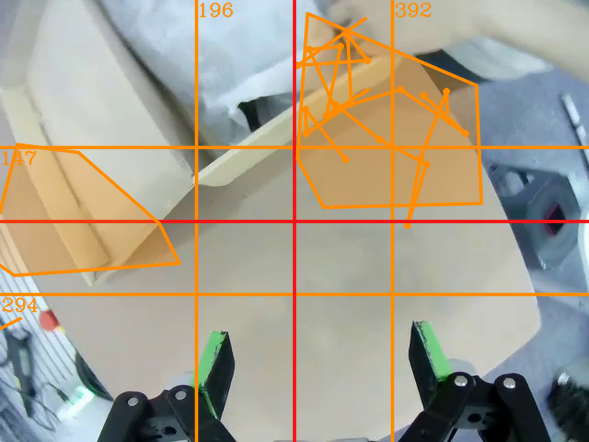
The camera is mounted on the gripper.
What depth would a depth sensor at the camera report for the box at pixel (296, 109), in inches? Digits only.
9.2
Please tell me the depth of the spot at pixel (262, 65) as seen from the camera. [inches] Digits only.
9.7
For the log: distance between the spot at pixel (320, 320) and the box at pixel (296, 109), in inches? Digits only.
9.6
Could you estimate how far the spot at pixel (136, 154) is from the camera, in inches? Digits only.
14.2
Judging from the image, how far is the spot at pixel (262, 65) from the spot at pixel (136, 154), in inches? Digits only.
7.9
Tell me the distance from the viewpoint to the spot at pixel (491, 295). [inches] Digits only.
14.5
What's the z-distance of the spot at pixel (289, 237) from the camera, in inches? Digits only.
14.5
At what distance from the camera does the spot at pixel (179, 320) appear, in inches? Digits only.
15.1
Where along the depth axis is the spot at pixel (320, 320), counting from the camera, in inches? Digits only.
14.9
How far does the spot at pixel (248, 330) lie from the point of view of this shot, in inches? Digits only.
15.1
